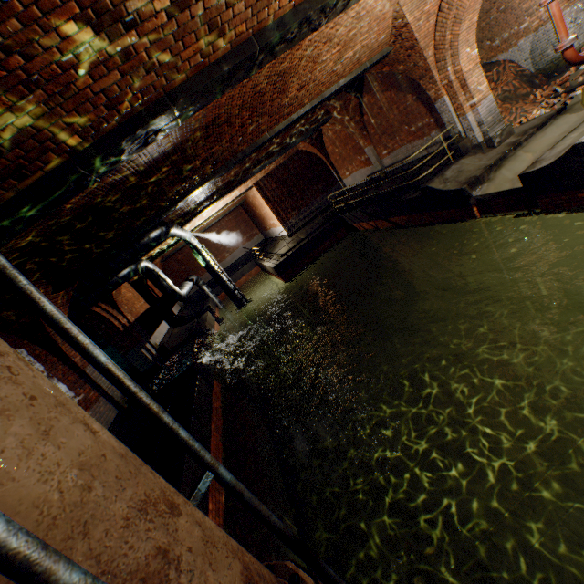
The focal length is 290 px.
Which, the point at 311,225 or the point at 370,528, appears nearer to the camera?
the point at 370,528

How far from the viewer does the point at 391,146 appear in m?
13.4

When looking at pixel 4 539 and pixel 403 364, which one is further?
pixel 403 364

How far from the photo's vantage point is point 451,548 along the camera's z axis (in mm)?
6301

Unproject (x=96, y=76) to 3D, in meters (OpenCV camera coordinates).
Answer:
(-1.77, -1.95, 2.64)

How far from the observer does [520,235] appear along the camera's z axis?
8.37m

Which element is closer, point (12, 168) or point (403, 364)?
point (12, 168)

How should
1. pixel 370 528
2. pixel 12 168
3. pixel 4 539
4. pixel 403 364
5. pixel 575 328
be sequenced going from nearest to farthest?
pixel 4 539, pixel 12 168, pixel 370 528, pixel 575 328, pixel 403 364

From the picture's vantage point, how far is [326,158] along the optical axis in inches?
728

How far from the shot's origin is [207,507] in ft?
16.7

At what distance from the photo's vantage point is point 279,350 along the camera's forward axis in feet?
64.2

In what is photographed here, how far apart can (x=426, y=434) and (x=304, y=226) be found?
13691mm

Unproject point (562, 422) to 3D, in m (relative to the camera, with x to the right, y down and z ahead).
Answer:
(6.42, 3.11, 6.93)

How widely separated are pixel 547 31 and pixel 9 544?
17.3 meters

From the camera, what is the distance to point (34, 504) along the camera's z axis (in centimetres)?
110

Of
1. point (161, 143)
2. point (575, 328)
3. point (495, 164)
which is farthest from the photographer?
point (495, 164)

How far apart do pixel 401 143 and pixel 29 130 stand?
13308mm

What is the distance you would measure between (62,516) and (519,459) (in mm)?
9040

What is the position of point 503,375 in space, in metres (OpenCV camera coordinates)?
(6.34, 2.51, 8.77)

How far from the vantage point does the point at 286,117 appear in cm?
834

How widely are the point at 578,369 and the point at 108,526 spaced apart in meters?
10.2

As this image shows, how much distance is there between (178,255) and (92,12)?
86.1 ft

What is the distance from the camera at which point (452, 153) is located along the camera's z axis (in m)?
10.1
